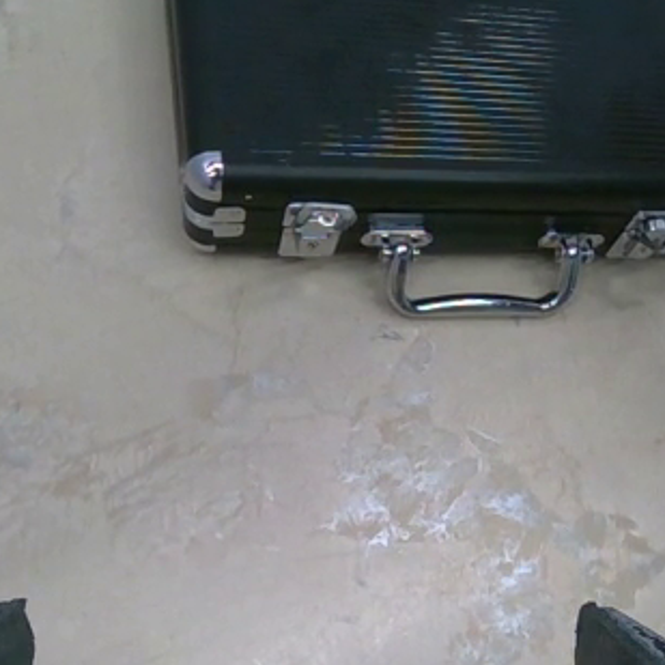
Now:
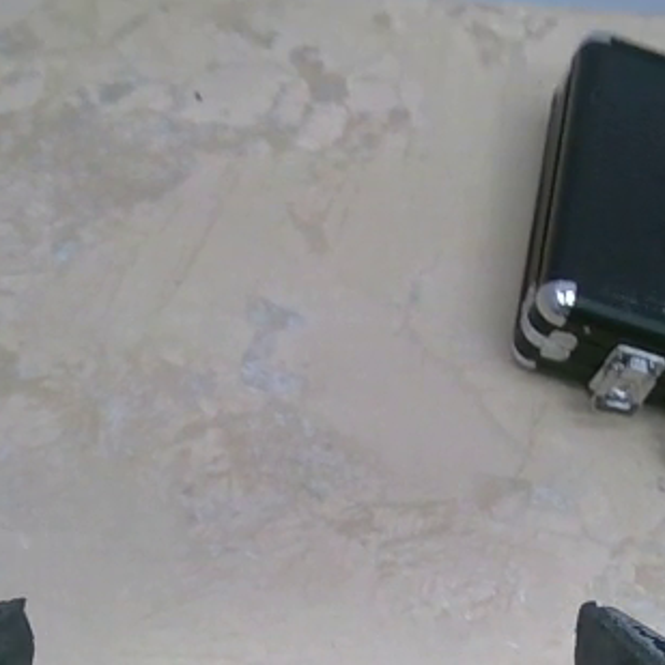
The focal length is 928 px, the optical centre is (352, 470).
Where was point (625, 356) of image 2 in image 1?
[301, 213]
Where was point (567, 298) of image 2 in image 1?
[216, 170]
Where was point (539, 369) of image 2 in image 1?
[221, 250]
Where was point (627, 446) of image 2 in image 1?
[338, 303]
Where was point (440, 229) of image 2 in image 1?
[74, 124]
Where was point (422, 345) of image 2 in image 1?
[90, 261]
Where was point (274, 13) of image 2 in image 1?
out of view
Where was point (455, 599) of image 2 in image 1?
[201, 522]
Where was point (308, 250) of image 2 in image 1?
out of view
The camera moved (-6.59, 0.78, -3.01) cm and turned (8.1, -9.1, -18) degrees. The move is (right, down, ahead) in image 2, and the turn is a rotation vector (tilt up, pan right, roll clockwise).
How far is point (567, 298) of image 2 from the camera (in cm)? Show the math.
Match in image 1: (216, 170)
Lens distortion: small
Without the rotation = (216, 170) rotated by (-8.1, 9.1, 18) degrees = (440, 305)
Parallax in x = 440 - 567 = -127 px
Pixels from centre = 440 - 352 = 88 px
Depth = (focal length * move right - pixels from centre * move ahead) / parallax = (928 * (-6.59) - 88 * (-3.01)) / (-127) = (-6115.52 - (-264.88)) / (-127) = -5850.64 / (-127) = 46.1 cm
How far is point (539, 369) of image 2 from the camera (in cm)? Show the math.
Match in image 1: (221, 250)
Lens distortion: small
Without the rotation = (221, 250) rotated by (-8.1, 9.1, 18) degrees = (420, 378)
Parallax in x = 420 - 539 = -119 px
Pixels from centre = 420 - 352 = 68 px
Depth = (focal length * move right - pixels from centre * move ahead) / parallax = (928 * (-6.59) - 68 * (-3.01)) / (-119) = (-6115.52 - (-204.68)) / (-119) = -5910.84 / (-119) = 49.7 cm
